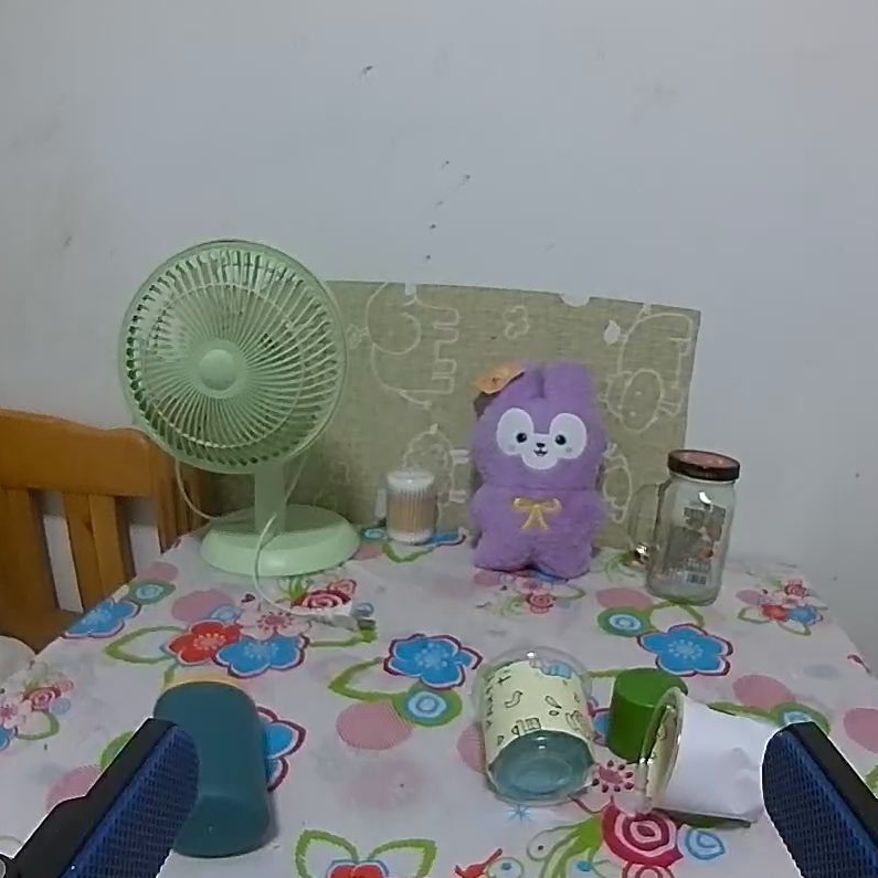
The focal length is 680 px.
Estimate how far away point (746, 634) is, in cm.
59.9
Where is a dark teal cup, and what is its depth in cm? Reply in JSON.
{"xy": [230, 821], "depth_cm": 31.3}
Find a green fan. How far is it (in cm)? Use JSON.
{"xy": [230, 332], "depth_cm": 54.7}
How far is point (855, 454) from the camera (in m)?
0.728
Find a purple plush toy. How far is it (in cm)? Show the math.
Location: (537, 437)
Endpoints: (537, 366), (537, 569)
Span in the image = 569 - 366 = 203 px
Physical span ≈ 21.8 cm
Depth = focal length · physical span / span in the image = 680 · 21.8 / 203 = 73.0 cm
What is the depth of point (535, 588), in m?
0.673
